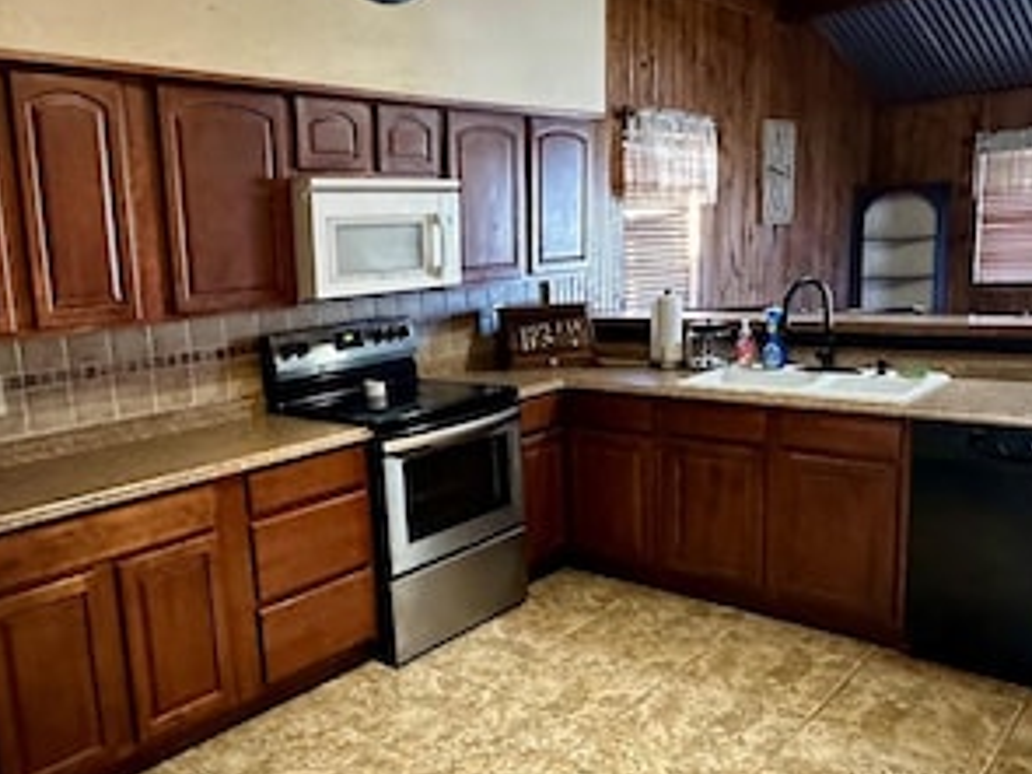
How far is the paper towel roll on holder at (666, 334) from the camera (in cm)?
391.0
